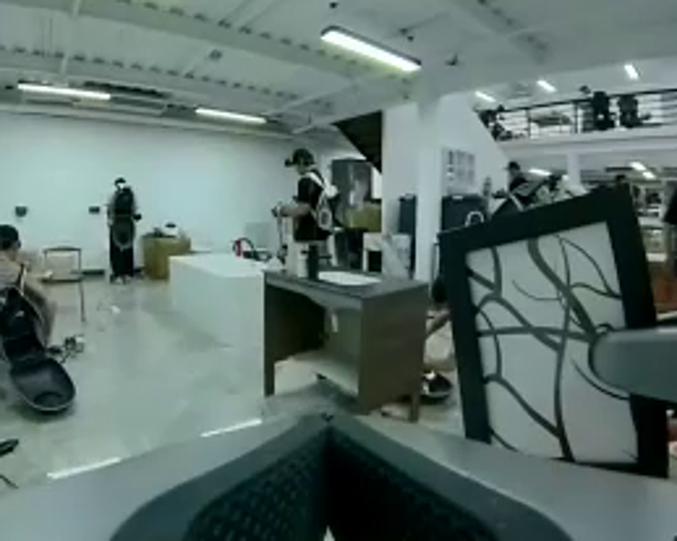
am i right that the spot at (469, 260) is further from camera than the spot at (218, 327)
nope
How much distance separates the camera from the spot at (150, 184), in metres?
5.26
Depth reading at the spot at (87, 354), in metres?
2.69
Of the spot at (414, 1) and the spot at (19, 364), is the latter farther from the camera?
nope
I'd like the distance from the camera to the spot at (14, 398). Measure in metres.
1.86
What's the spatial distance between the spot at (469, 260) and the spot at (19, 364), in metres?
2.67
